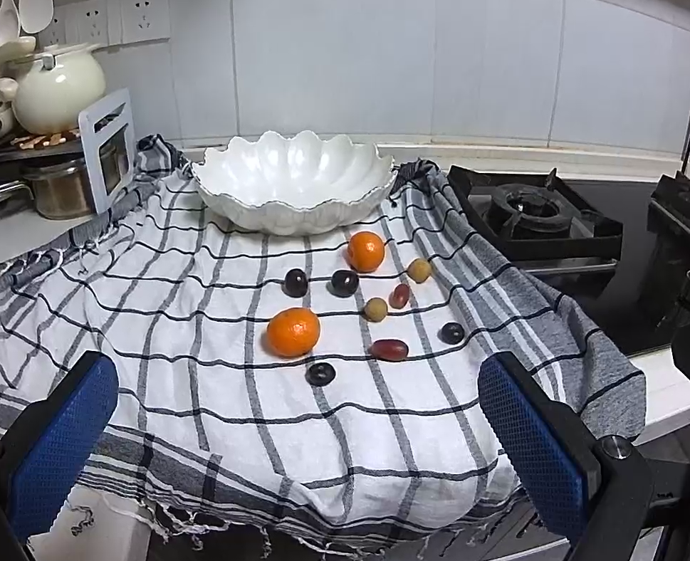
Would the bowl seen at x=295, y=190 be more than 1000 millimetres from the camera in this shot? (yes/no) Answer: no
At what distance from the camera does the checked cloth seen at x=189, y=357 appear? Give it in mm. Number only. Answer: 365
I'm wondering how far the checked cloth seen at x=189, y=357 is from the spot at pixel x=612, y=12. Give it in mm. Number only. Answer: 923
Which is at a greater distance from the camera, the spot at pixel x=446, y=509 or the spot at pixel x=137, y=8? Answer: spot at pixel x=137, y=8
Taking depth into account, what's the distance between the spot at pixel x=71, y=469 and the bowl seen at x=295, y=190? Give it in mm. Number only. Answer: 609
